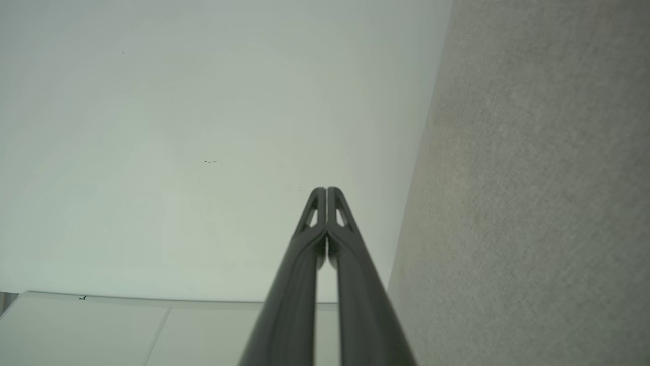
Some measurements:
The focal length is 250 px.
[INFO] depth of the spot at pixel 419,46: 51.0 cm
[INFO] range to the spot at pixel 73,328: 77.0 cm
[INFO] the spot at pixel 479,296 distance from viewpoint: 21.5 cm
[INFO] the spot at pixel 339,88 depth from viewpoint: 56.1 cm
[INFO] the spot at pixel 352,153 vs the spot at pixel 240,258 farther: The spot at pixel 240,258
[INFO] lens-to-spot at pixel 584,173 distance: 12.7 cm
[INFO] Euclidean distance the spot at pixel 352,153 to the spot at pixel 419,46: 28.0 cm
